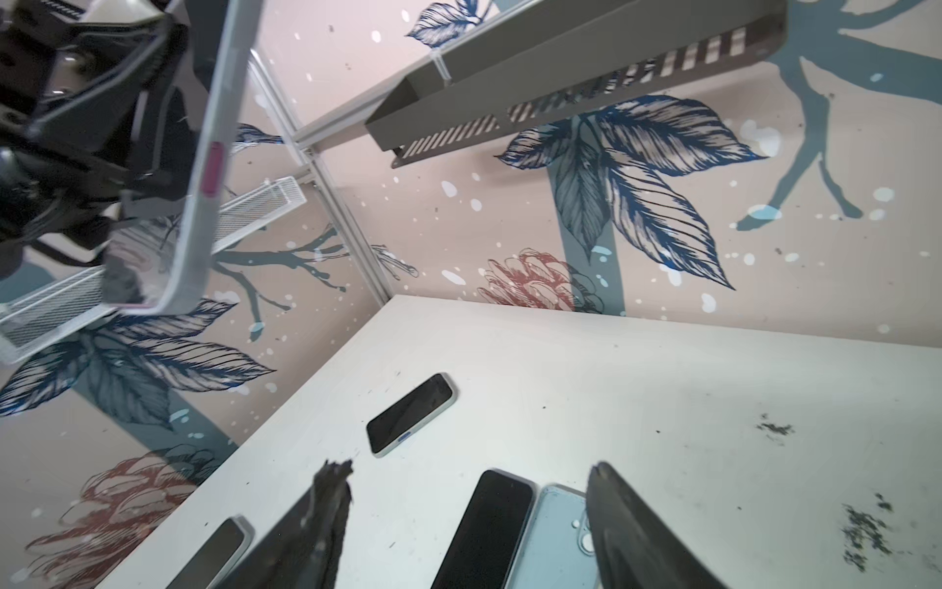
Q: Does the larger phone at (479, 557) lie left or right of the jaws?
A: right
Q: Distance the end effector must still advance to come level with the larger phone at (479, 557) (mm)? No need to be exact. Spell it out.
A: one hundred twenty-six millimetres
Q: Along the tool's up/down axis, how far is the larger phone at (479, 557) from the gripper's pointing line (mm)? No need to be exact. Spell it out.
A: down by two hundred ninety-seven millimetres
